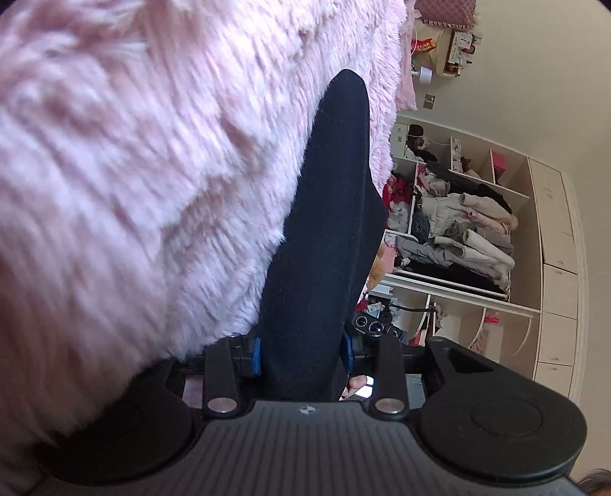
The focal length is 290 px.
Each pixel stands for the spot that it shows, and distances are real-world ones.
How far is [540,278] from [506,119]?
154.8cm

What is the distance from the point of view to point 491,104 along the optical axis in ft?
6.593

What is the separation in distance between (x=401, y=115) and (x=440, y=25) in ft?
4.065

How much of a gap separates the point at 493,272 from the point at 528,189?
43.33 inches

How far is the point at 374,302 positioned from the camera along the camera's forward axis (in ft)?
7.577

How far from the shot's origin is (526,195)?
2227mm

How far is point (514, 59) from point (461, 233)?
1.661 m

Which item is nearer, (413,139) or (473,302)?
(473,302)

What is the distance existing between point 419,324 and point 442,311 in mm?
295

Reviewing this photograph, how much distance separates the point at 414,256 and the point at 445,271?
0.289 m

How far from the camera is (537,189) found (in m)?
2.121

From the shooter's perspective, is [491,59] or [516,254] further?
[516,254]

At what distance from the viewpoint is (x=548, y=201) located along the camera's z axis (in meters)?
2.058

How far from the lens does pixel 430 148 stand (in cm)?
274.1

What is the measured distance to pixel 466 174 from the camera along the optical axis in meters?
2.534

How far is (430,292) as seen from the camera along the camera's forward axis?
2034mm

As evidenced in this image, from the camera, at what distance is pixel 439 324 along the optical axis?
2241 millimetres

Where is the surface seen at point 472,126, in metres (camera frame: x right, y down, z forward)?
(1.701, -1.304, 2.355)

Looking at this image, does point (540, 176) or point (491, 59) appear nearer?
point (491, 59)

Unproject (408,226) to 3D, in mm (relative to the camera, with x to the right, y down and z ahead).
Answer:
(820, -222, 2191)

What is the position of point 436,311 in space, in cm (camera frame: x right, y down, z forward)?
(106.7, 47.0, 214.8)
